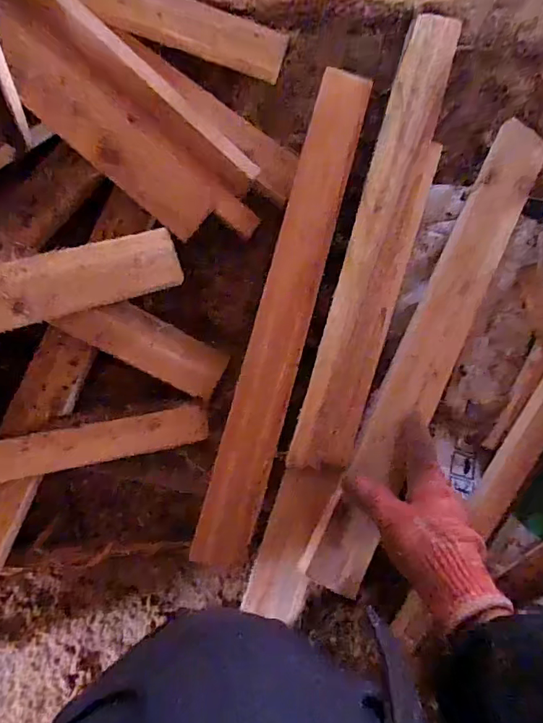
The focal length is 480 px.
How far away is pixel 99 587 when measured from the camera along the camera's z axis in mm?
484

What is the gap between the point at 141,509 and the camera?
48.3 centimetres

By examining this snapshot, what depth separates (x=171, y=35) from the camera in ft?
1.669

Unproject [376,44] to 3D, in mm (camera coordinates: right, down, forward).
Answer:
(118, -354, 540)

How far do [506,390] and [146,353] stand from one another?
0.361m

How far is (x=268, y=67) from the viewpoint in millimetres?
526

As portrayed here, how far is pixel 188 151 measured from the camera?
0.468 m

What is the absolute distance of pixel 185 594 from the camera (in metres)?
0.484

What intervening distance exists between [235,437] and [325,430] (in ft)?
0.274

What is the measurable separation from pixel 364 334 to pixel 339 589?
0.223m

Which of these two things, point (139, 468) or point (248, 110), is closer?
point (139, 468)

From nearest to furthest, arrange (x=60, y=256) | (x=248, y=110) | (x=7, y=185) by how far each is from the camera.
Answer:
(x=60, y=256)
(x=7, y=185)
(x=248, y=110)

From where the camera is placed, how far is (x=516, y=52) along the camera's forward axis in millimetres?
540

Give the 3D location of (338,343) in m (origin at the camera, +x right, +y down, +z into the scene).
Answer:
(0.062, -0.016, 0.445)

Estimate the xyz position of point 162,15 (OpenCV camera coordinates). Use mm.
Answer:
(-113, -362, 505)

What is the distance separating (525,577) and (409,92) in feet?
1.587

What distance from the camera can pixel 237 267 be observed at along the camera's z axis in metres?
0.491

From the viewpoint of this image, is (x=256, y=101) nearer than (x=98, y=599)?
No

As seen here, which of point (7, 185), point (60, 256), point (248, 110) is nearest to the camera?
point (60, 256)

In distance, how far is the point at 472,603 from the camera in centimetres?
31.0

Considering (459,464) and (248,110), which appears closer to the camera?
(459,464)

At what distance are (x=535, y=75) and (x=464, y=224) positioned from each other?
0.699 ft

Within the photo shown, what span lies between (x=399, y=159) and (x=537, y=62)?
221mm
